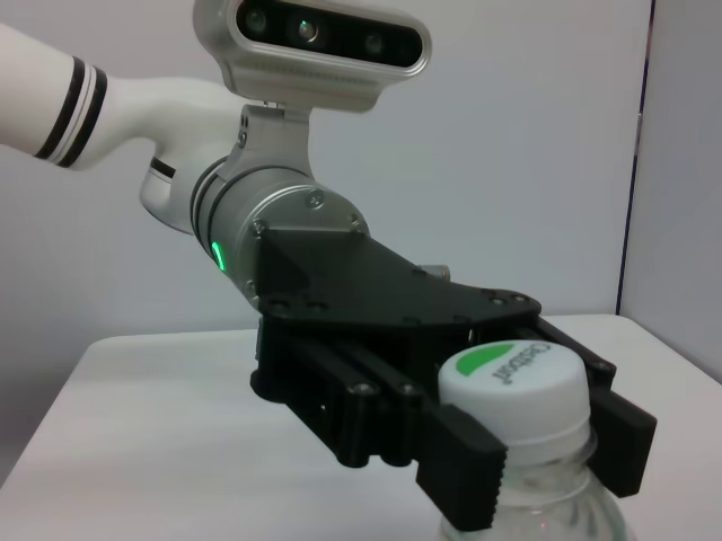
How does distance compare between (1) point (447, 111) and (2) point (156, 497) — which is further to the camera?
(1) point (447, 111)

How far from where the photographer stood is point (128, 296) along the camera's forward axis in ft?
2.399

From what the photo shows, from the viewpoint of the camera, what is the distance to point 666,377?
64.8 centimetres

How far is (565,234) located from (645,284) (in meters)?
0.102

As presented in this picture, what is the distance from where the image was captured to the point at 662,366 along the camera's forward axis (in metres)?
0.667

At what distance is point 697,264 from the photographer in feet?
2.209

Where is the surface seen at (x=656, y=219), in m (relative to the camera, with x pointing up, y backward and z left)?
(0.057, -0.735, -0.307)

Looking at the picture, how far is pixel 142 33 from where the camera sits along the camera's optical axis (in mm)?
647

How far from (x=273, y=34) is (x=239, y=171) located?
0.061 m

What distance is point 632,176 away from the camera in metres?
0.764

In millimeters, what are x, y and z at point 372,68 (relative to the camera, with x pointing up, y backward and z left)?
(67, -226, -1)

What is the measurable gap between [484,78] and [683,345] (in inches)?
13.43

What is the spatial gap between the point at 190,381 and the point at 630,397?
0.395 m

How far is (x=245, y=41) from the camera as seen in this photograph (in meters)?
0.207

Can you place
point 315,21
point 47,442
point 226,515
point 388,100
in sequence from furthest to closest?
point 388,100
point 47,442
point 226,515
point 315,21

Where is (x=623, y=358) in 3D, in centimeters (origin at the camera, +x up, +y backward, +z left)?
(-8.7, -68.4, -25.3)

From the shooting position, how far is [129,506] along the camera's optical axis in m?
0.453

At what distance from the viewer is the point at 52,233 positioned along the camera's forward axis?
27.51 inches

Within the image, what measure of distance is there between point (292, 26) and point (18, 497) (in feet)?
1.302

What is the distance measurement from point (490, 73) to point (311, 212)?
0.517 metres

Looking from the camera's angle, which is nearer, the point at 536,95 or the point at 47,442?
the point at 47,442

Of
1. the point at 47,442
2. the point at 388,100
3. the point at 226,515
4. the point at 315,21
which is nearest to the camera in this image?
the point at 315,21

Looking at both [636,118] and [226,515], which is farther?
[636,118]
